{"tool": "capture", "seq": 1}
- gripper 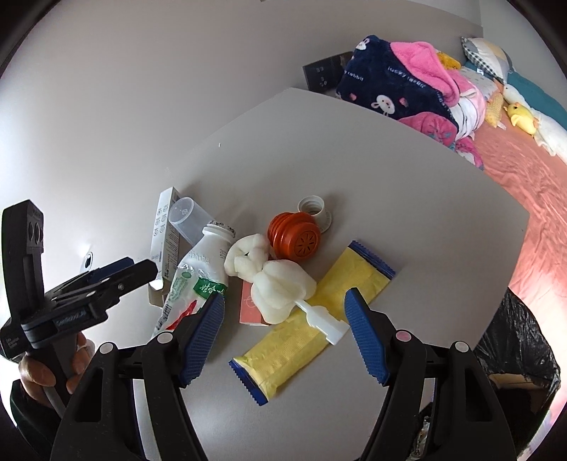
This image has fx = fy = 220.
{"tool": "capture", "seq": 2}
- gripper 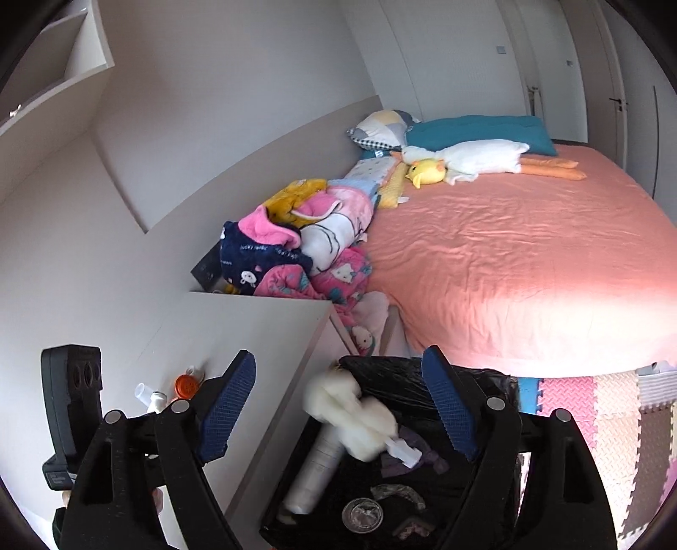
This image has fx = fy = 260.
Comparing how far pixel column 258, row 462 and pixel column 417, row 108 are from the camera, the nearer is pixel column 258, row 462.
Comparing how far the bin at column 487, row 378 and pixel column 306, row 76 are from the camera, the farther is pixel column 306, row 76.
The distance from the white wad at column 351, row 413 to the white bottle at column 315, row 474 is 11.7 centimetres.
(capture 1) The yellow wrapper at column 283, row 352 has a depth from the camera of 14.4 centimetres.
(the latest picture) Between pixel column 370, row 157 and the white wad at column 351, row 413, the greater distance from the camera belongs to pixel column 370, row 157.
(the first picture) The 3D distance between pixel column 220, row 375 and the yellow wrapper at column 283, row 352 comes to 7.1 centimetres.
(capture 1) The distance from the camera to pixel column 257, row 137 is 31.7 centimetres.
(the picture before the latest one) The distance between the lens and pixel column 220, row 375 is 16.2 centimetres.
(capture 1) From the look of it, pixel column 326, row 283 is 17.1 centimetres from the camera.
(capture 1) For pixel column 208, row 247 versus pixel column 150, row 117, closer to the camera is pixel column 208, row 247.
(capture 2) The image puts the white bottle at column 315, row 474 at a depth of 31.7 centimetres.
